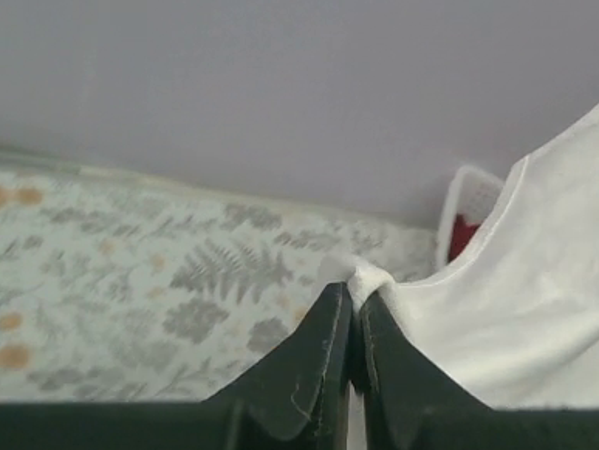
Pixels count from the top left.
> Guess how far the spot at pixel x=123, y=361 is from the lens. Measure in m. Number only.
0.624
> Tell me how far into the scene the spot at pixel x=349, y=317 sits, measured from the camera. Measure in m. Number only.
0.120
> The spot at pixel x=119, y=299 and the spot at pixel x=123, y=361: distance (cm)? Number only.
7.3
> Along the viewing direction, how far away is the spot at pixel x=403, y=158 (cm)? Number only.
87.2
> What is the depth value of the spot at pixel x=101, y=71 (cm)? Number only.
70.2
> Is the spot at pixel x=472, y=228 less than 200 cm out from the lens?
Yes
